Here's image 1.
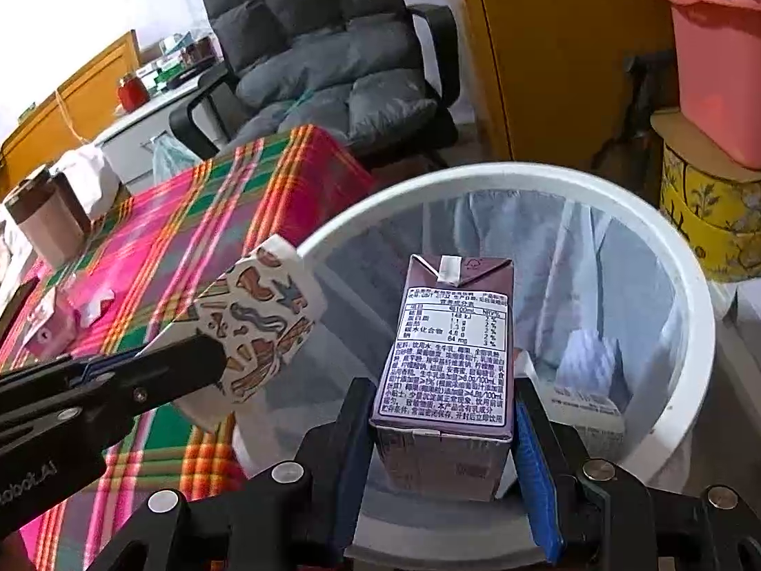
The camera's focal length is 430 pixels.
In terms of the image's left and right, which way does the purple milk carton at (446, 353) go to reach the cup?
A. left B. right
A. left
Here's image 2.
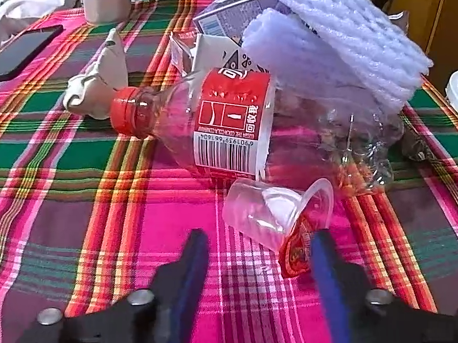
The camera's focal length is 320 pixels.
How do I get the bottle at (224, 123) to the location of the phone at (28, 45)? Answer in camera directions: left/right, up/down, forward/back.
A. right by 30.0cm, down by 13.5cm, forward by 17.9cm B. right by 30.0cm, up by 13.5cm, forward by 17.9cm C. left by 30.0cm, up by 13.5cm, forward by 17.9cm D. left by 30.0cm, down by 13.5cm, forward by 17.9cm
C. left by 30.0cm, up by 13.5cm, forward by 17.9cm
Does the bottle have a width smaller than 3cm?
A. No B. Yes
A. No
